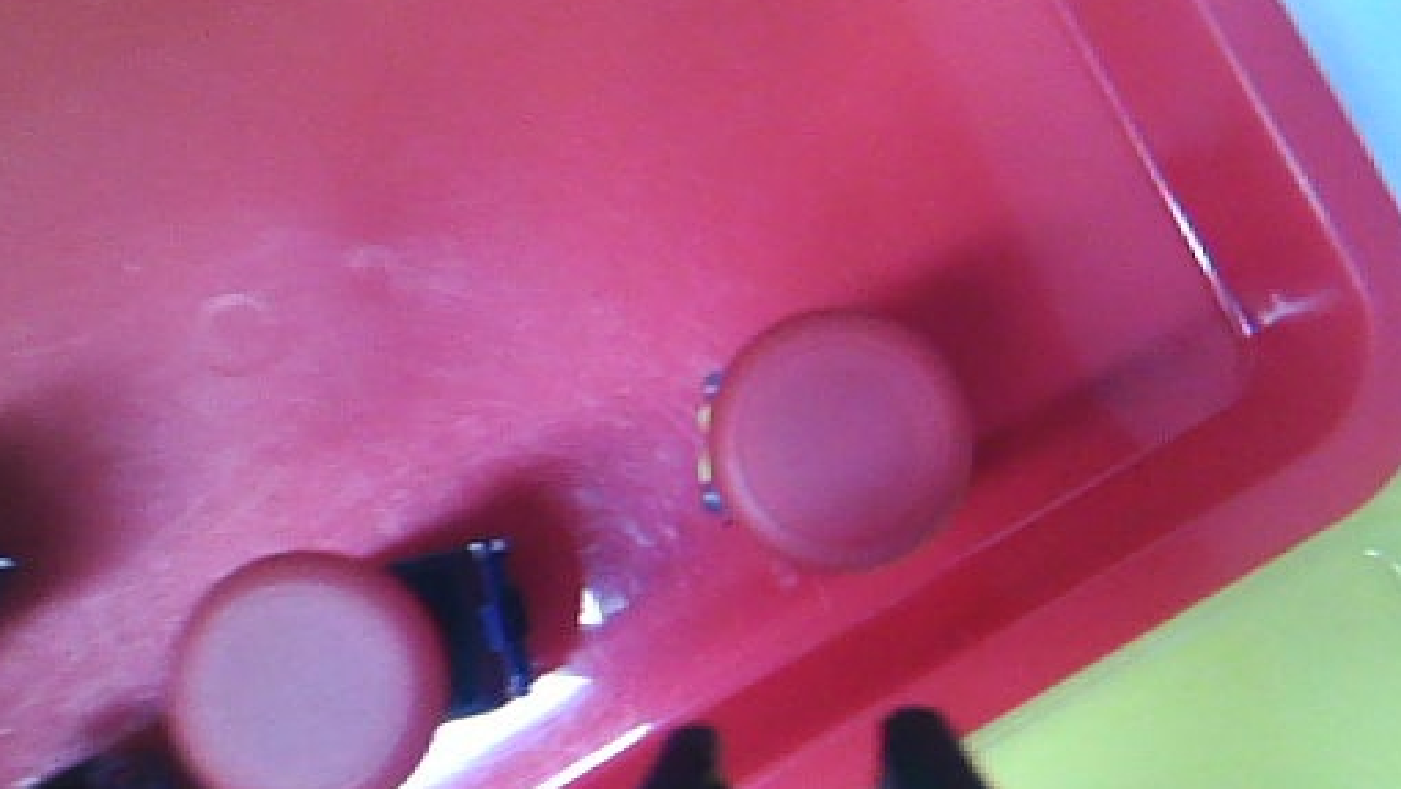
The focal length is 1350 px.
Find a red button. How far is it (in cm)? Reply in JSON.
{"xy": [841, 424], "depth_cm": 18.7}
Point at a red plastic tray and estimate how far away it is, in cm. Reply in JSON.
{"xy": [372, 169], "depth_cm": 25.9}
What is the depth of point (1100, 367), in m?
0.263
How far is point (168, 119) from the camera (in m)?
0.257
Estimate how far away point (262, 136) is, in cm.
25.8
